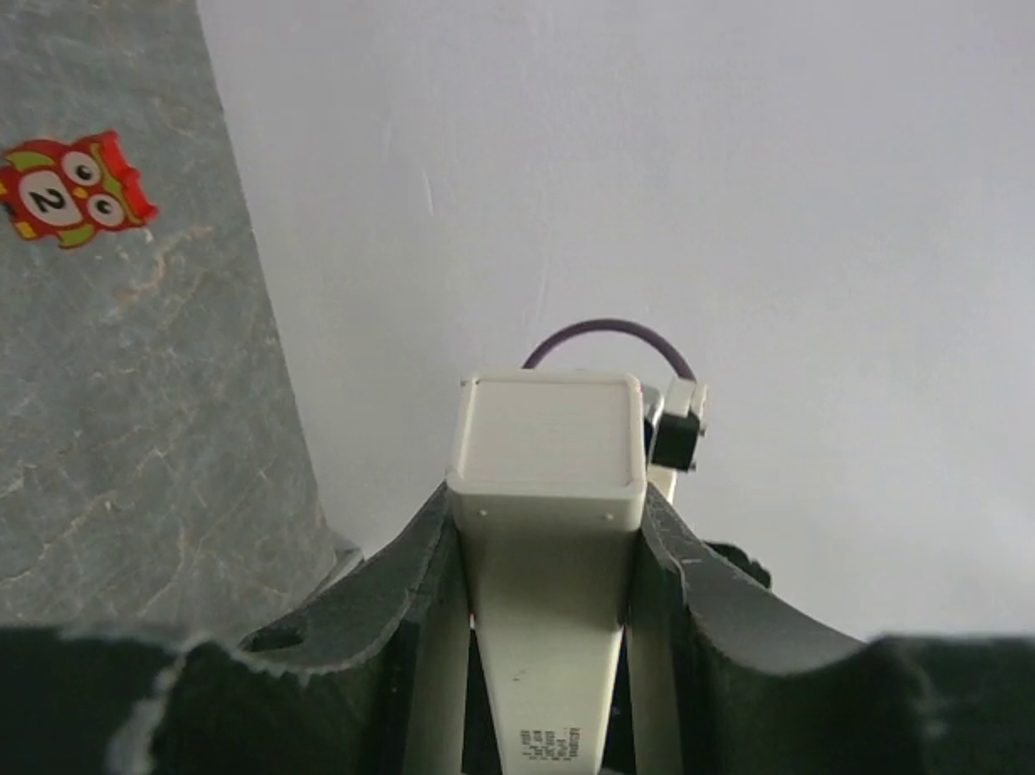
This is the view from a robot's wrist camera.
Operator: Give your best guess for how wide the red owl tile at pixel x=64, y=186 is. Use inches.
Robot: Approx. 2.8 in
